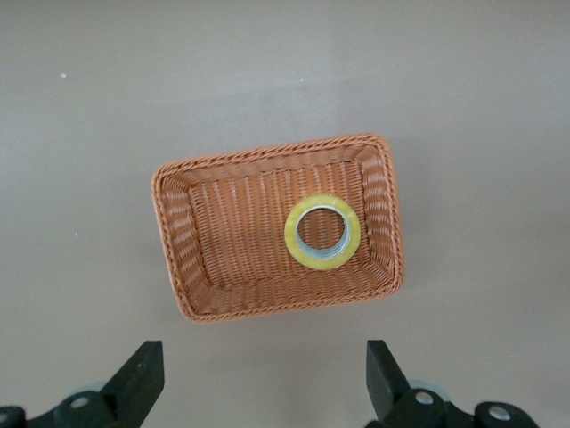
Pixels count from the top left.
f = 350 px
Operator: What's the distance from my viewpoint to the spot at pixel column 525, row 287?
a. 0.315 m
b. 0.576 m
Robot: b
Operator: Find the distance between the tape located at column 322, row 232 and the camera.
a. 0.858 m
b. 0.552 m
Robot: b
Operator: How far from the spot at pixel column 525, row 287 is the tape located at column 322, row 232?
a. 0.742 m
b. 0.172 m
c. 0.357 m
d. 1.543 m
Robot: c
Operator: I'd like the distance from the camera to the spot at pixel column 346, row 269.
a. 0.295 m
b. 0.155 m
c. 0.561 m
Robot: c
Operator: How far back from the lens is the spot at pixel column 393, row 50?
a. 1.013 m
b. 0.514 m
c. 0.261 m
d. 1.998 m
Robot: b
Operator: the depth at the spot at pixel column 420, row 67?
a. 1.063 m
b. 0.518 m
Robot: b
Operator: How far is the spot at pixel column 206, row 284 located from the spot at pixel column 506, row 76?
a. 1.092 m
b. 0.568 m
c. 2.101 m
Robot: b
